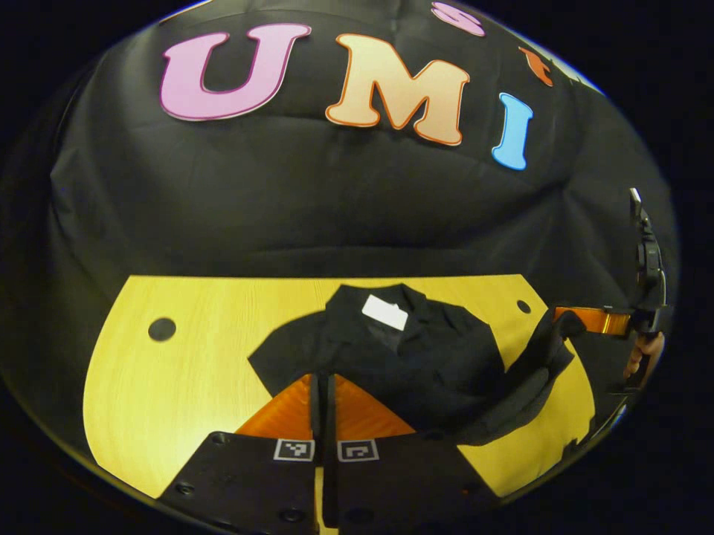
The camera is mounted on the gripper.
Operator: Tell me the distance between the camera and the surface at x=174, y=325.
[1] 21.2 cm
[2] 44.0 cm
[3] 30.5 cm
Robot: 3
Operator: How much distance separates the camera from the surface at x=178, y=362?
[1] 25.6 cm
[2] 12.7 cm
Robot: 1
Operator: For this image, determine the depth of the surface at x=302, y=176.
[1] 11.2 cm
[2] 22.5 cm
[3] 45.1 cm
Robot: 3
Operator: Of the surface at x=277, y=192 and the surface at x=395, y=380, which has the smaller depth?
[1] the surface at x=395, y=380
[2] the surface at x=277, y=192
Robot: 1
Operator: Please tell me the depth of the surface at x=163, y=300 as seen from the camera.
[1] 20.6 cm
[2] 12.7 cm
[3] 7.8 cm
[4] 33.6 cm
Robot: 4
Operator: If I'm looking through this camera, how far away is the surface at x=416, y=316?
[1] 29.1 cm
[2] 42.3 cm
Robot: 2
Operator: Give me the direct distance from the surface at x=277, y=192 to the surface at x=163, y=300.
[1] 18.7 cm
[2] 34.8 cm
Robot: 2
